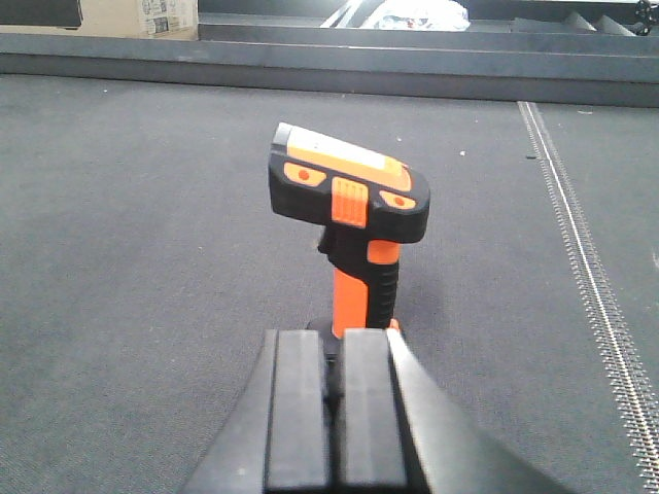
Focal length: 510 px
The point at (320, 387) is 23.3 cm above the tabletop.
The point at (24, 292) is 0.0 cm above the tabletop.
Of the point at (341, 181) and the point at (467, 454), the point at (467, 454) is higher.
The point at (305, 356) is 23.1 cm above the tabletop.
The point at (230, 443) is 23.7 cm above the tabletop.
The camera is 30.9 cm above the tabletop.
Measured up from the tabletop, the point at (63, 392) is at 0.0 cm.
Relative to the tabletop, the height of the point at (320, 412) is 23.4 cm.
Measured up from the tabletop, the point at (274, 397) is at 23.3 cm.
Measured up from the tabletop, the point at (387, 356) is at 23.0 cm.
